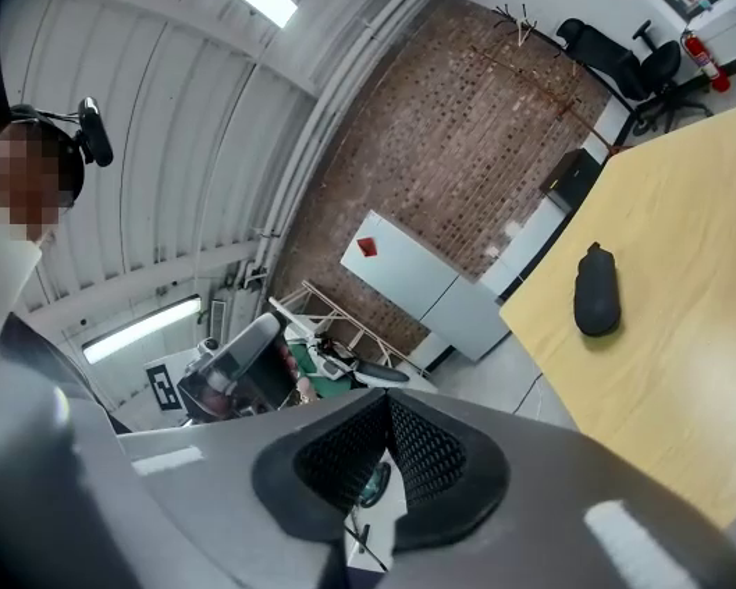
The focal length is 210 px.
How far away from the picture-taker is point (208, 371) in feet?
0.605

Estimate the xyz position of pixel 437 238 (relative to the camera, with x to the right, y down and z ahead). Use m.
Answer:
(0.699, -0.561, 1.998)

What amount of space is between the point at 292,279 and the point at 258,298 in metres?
0.701

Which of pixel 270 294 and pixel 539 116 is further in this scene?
pixel 270 294

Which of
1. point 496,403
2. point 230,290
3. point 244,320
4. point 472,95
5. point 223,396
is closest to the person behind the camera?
point 223,396

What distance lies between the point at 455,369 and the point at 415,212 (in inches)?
66.26

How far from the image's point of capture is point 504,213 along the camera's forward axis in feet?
5.497

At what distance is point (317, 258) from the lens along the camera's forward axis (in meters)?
2.574

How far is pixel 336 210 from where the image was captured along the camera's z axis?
7.449 feet

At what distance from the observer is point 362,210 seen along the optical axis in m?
2.167

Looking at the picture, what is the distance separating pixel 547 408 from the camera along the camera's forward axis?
0.791 m

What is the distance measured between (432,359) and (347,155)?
257.6 cm

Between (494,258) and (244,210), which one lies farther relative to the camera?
(244,210)

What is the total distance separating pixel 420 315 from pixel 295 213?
6.255 feet

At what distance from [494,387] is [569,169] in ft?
5.670

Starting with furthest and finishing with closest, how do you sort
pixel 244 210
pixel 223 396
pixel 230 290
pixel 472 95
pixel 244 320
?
pixel 244 320 > pixel 230 290 > pixel 244 210 > pixel 472 95 > pixel 223 396

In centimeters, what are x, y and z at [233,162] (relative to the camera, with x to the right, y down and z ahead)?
(-129.7, -121.5, 160.6)

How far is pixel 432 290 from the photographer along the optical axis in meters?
1.596

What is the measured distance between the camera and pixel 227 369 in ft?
0.621

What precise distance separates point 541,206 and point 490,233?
22.60 inches

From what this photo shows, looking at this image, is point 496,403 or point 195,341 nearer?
point 496,403

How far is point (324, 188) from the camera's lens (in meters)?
2.220

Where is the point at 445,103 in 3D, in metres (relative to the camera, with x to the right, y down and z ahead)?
(0.711, -1.823, 1.478)
